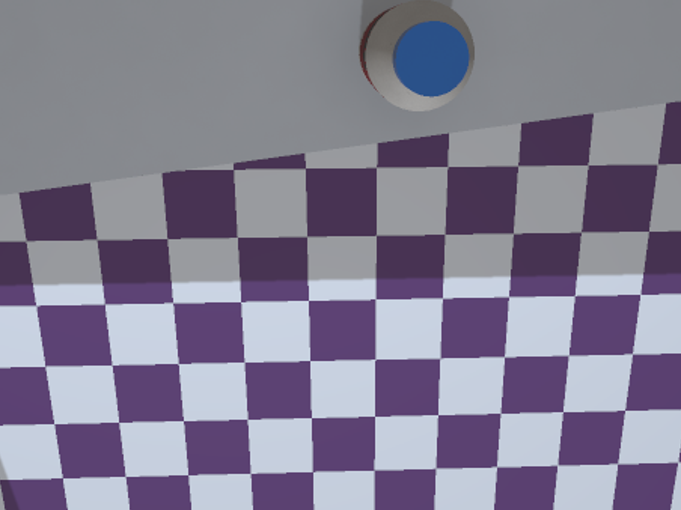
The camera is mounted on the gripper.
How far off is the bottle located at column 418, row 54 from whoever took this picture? around 10.0 inches
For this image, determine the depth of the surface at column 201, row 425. around 17.0 inches
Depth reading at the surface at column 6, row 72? around 13.9 inches
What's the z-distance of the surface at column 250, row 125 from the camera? around 14.4 inches
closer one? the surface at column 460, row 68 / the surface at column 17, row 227 the surface at column 460, row 68
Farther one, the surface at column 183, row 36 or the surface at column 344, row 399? the surface at column 344, row 399
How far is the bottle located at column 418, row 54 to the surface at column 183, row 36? around 6.2 inches
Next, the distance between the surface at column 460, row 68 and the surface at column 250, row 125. around 5.9 inches
